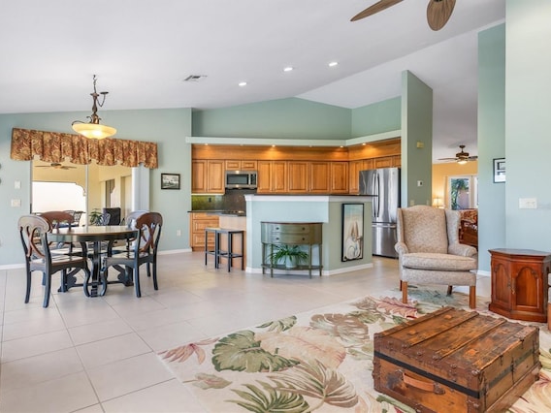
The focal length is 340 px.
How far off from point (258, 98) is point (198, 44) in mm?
3625

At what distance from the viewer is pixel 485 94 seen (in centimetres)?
499

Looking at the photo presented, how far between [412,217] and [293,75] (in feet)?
10.6

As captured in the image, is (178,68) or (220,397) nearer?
(220,397)

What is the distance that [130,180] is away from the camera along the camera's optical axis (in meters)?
6.87

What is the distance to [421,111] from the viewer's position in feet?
20.8

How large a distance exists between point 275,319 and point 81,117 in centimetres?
528

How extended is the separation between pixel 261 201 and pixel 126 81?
2.62m

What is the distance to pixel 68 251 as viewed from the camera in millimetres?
4970

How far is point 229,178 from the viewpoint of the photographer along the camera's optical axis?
7880mm

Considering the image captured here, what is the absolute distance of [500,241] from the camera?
4947 millimetres

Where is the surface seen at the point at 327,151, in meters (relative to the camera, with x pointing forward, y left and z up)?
(8.40, -1.26, 1.34)

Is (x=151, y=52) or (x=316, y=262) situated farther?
(x=316, y=262)

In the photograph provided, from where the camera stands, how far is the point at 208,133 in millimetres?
7740

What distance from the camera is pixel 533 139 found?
146 inches

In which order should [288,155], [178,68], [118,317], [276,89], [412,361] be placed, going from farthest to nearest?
[288,155], [276,89], [178,68], [118,317], [412,361]

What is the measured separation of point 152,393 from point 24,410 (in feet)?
2.08

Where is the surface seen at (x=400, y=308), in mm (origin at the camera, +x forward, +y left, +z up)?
(3496, -1258, -1037)

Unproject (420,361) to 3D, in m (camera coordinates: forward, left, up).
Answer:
(1.79, -0.75, -0.80)

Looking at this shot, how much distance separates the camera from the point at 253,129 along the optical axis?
7.99 meters

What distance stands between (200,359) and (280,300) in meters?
1.54

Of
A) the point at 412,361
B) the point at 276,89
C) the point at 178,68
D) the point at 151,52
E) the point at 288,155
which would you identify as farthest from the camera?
the point at 288,155

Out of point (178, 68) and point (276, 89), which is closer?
point (178, 68)
